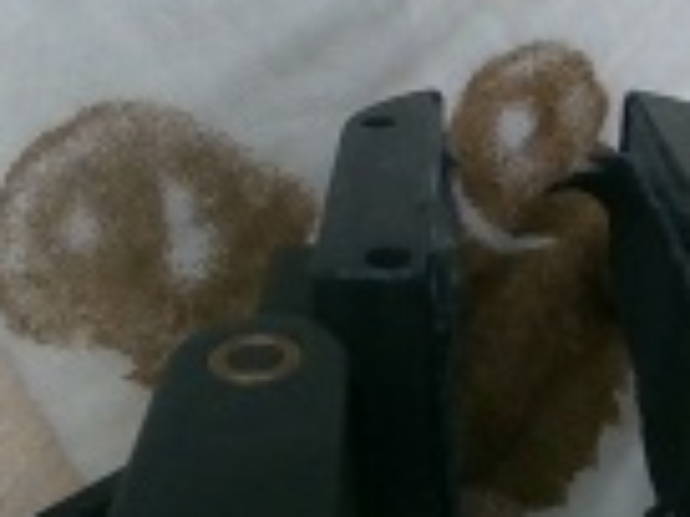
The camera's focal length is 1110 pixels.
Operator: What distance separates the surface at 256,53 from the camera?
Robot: 0.118 meters.
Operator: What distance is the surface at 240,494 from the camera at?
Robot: 0.062 meters.
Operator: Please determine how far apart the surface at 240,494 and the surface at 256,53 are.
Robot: 0.066 meters.
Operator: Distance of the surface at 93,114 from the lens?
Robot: 0.117 meters.
